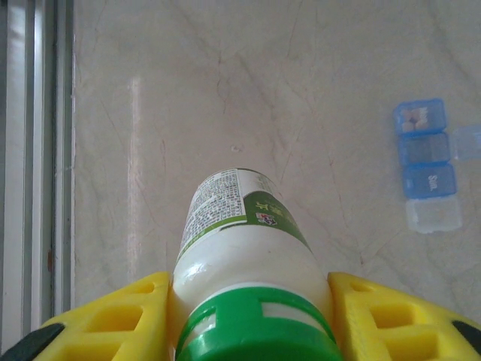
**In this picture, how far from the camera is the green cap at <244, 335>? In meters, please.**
Approx. 0.055 meters

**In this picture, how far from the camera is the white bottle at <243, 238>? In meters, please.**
Approx. 0.082 meters

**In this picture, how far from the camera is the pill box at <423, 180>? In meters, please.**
Approx. 0.253 meters

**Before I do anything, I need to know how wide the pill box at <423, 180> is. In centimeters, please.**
Approx. 2.7 centimeters

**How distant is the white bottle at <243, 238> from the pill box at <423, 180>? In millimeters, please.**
Approx. 235 millimeters

